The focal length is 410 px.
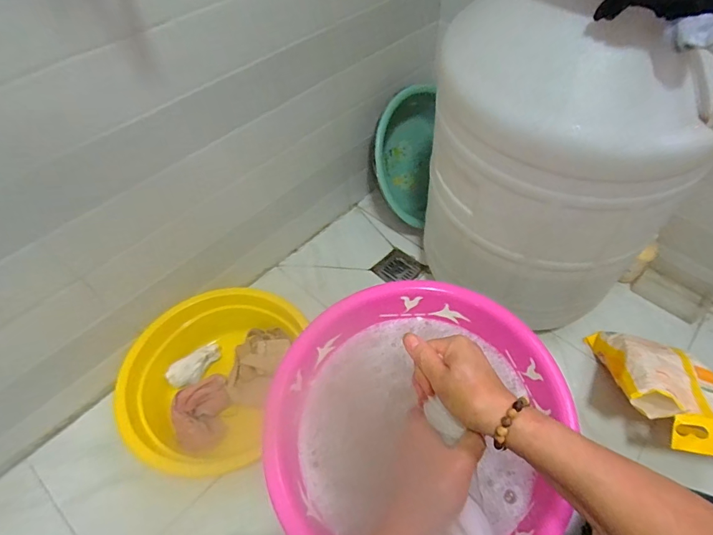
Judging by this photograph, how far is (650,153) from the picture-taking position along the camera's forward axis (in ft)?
1.549

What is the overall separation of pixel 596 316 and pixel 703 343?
0.254 metres

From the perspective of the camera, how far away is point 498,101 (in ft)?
1.715

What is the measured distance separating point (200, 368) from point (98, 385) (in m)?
0.205

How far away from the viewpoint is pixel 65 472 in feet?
2.726

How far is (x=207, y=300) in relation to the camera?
0.863 m

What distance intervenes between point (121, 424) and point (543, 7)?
896 millimetres

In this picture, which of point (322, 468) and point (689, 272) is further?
point (689, 272)

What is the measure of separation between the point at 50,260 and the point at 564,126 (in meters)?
0.751

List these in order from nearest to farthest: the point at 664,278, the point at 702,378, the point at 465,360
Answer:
the point at 465,360
the point at 702,378
the point at 664,278

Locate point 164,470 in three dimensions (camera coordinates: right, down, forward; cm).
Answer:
(-33.1, 35.5, 75.7)

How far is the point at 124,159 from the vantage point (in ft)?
2.219

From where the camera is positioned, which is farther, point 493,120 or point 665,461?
point 665,461

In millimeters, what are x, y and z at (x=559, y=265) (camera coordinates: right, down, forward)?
(338, -3, 649)

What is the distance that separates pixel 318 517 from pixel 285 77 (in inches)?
29.86

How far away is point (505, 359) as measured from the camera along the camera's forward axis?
1.825 ft

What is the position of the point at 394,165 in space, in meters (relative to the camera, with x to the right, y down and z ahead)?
(0.108, -0.280, 1.125)

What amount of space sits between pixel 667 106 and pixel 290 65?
2.145 ft

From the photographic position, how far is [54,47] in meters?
0.549

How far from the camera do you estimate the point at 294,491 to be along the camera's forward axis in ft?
1.503

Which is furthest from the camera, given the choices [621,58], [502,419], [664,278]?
[664,278]

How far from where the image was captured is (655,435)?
76.7cm
